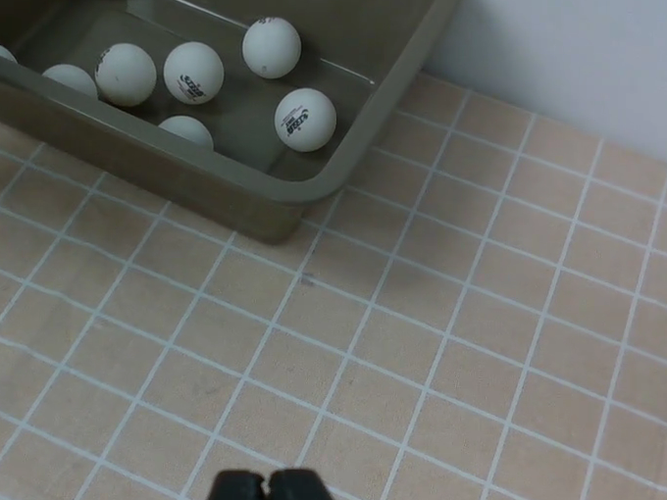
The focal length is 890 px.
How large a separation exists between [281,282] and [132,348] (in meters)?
0.098

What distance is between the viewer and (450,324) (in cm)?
53.7

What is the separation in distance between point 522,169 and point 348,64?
142mm

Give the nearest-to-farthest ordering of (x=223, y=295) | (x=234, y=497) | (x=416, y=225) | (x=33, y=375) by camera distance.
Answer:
1. (x=234, y=497)
2. (x=33, y=375)
3. (x=223, y=295)
4. (x=416, y=225)

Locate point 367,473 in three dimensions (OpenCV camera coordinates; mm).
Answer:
(18, 119, 474)

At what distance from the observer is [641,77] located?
0.602 m

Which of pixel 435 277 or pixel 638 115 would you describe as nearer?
pixel 435 277

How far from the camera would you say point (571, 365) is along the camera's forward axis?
0.532 metres

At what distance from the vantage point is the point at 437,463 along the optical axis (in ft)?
1.588

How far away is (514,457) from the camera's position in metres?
0.492

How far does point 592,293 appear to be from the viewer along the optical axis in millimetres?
564

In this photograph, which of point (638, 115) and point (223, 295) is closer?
point (223, 295)

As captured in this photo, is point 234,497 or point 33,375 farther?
point 33,375

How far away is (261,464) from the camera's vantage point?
46.8 centimetres

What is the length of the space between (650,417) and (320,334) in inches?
7.48

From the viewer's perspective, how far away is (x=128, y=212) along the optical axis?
0.551 metres

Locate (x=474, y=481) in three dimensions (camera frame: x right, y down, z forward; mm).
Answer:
(75, 124, 481)

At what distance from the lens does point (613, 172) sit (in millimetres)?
625

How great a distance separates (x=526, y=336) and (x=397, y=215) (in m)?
0.111

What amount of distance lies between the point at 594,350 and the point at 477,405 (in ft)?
0.274

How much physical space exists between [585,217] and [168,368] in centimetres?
28.9

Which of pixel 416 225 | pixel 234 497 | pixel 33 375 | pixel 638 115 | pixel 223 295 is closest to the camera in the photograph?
pixel 234 497

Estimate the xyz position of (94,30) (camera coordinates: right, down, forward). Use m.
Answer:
(-0.171, -0.158, 0.637)
